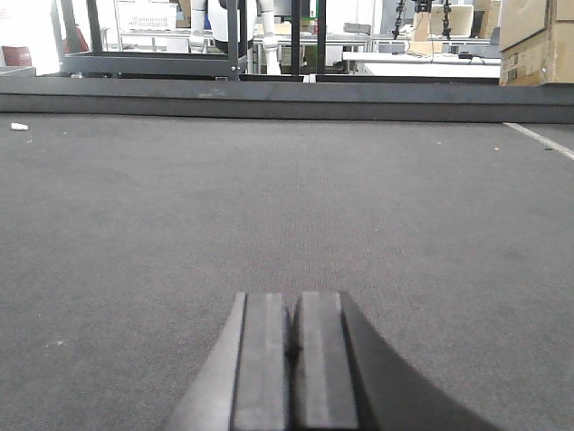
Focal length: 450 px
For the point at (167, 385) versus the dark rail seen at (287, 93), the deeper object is the dark rail seen at (287, 93).
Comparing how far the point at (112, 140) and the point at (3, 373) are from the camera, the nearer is the point at (3, 373).
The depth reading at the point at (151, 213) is 52.8 cm.
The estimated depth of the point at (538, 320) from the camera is 35.2 cm.
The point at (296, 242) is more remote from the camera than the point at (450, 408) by 39.0 cm.
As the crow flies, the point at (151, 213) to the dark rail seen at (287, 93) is 52.1 cm.
